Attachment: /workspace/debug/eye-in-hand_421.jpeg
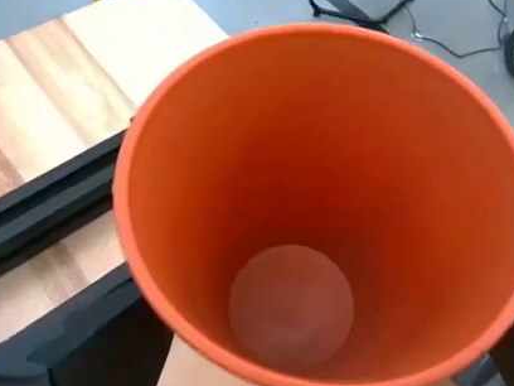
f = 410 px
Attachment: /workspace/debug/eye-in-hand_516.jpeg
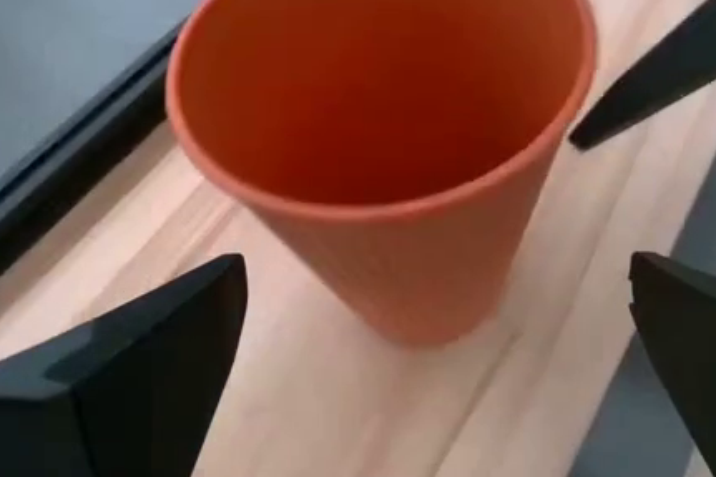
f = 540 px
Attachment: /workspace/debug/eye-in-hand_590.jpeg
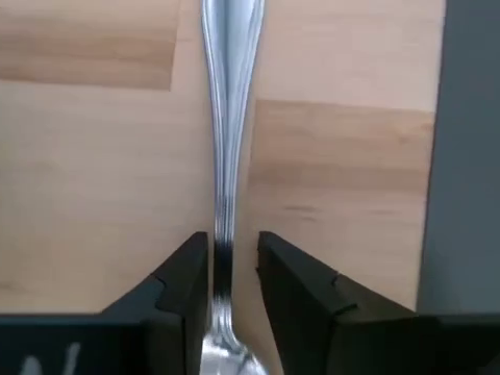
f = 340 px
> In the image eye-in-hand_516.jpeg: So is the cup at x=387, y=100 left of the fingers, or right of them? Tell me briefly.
Left, as far as I can tell.
